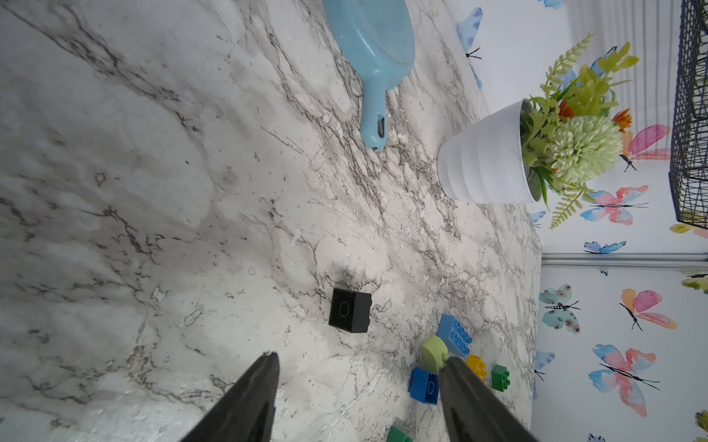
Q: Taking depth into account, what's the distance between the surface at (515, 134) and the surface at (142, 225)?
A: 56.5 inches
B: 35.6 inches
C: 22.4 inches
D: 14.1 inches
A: D: 14.1 inches
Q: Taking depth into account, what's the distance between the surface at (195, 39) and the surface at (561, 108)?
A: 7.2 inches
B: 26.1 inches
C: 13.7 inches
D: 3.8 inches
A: C: 13.7 inches
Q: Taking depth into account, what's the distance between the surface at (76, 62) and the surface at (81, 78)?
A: 0.3 inches
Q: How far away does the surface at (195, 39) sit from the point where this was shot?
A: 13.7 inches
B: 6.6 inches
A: B: 6.6 inches
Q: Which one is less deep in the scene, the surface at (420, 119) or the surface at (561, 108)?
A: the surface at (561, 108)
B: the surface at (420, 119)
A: A: the surface at (561, 108)
